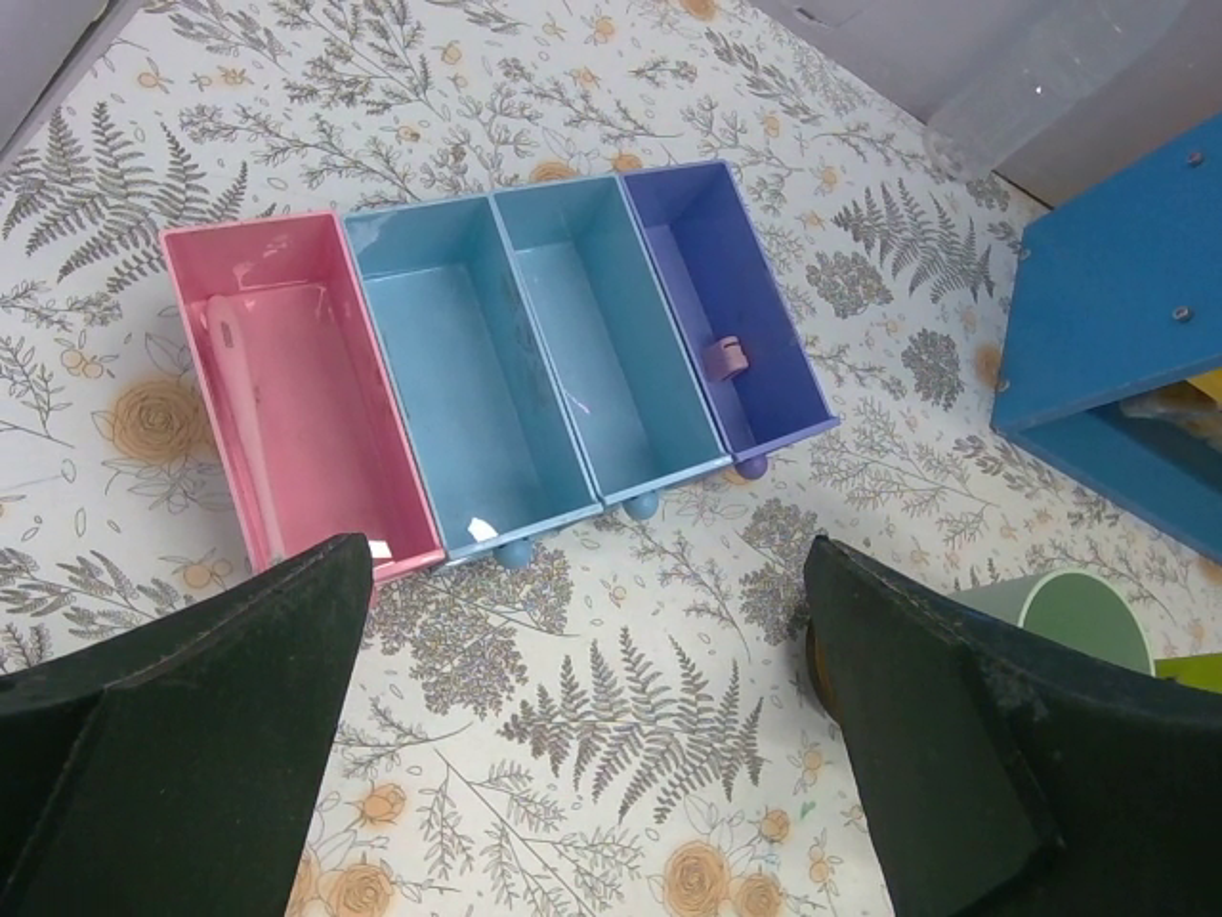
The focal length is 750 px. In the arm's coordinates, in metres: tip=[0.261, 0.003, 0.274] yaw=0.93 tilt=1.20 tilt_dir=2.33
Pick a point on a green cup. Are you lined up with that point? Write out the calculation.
Green cup: pixel (1075, 610)
Going straight down, the gripper lands at: (400, 633)
Gap right in the image ≈ 0.301 m
Gap up in the image ≈ 0.010 m
Image right, in the arm's axes = (cos(yaw), sin(yaw)) = (cos(0.93), sin(0.93)) = (0.598, 0.802)
Image up, in the arm's axes = (-sin(yaw), cos(yaw)) = (-0.802, 0.598)
Move = gap right × image right + gap up × image up = 0.301 × (0.598, 0.802) + 0.010 × (-0.802, 0.598) = (0.172, 0.247) m
Goal = tip + move = (0.261, 0.003) + (0.172, 0.247) = (0.433, 0.250) m
Length of the move = √(0.172² + 0.247²) = 0.301 m
Lined up (within 0.02 m)? 0.301 ≥ 0.02, so no
